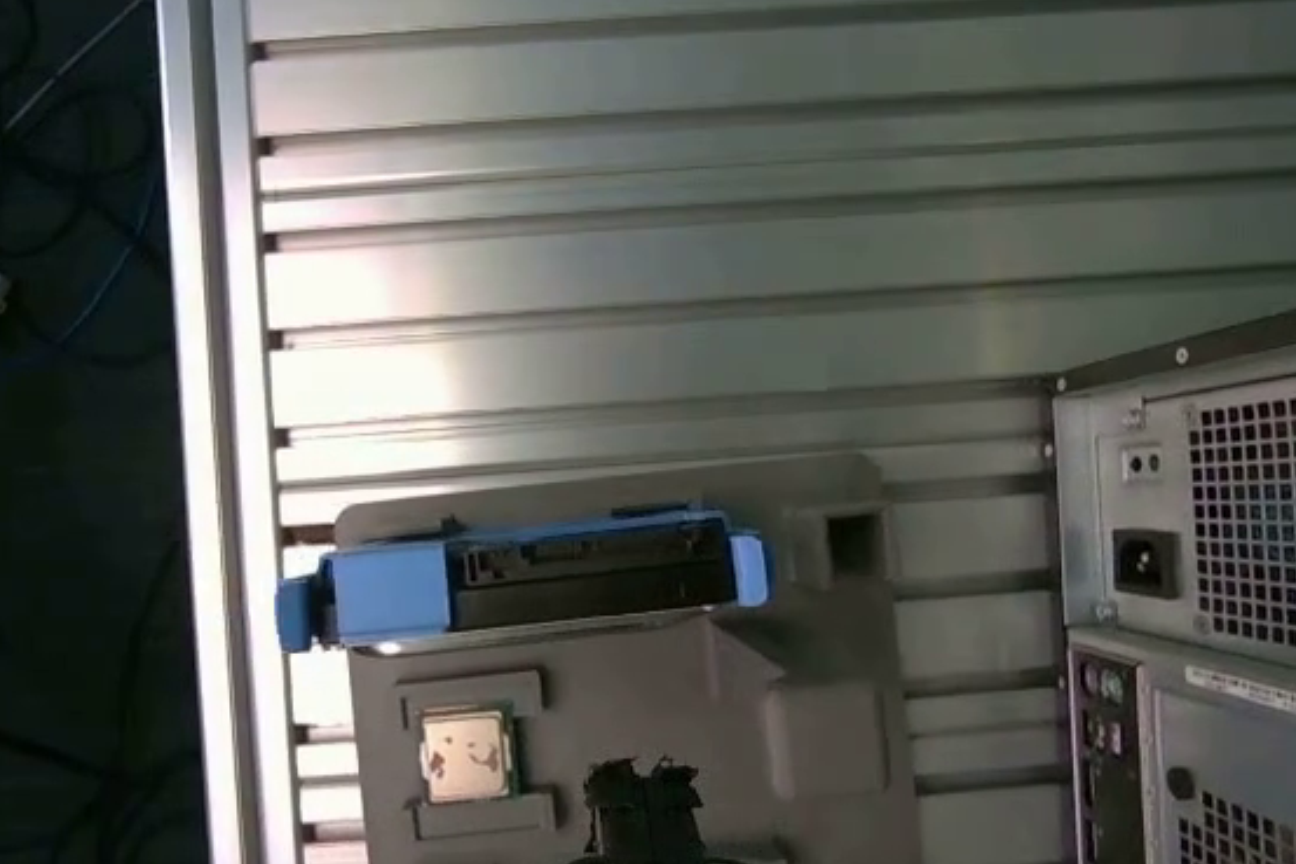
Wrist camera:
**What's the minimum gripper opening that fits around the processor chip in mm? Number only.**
34

